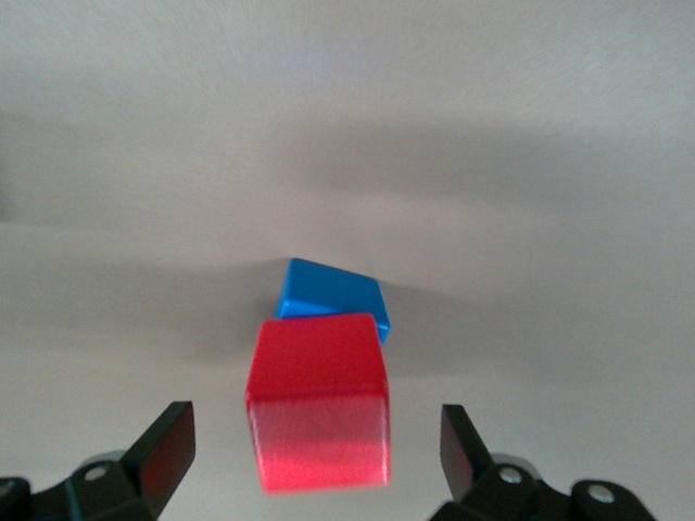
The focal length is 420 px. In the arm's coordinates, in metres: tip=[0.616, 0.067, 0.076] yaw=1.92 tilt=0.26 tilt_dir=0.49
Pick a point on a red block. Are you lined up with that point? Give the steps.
Red block: pixel (318, 413)
Spot straight below the gripper: (322, 415)
Gap right in the image ≈ -0.001 m
Gap up in the image ≈ 0.014 m
Image right, in the arm's axes = (cos(yaw), sin(yaw)) = (cos(1.92), sin(1.92)) = (-0.342, 0.940)
Image up, in the arm's axes = (-sin(yaw), cos(yaw)) = (-0.940, -0.342)
Move = gap right × image right + gap up × image up = -0.001 × (-0.342, 0.940) + 0.014 × (-0.940, -0.342) = (-0.013, -0.006) m
Target = tip + move = (0.616, 0.067) + (-0.013, -0.006) = (0.603, 0.061) m
Distance to move = √((-0.013)² + (-0.006)²) = 0.014 m
Lined up (within 0.02 m)? 0.014 < 0.02, so yes
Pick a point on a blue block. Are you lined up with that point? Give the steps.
Blue block: pixel (328, 291)
Spot straight below the gripper: (322, 415)
Gap right in the image ≈ 0.003 m
Gap up in the image ≈ 0.029 m
Image right, in the arm's axes = (cos(yaw), sin(yaw)) = (cos(1.92), sin(1.92)) = (-0.342, 0.940)
Image up, in the arm's axes = (-sin(yaw), cos(yaw)) = (-0.940, -0.342)
Move = gap right × image right + gap up × image up = 0.003 × (-0.342, 0.940) + 0.029 × (-0.940, -0.342) = (-0.028, -0.007) m
Target = tip + move = (0.616, 0.067) + (-0.028, -0.007) = (0.588, 0.060) m
Distance to move = √((-0.028)² + (-0.007)²) = 0.029 m
Lined up (within 0.02 m)? 0.029 ≥ 0.02, so no
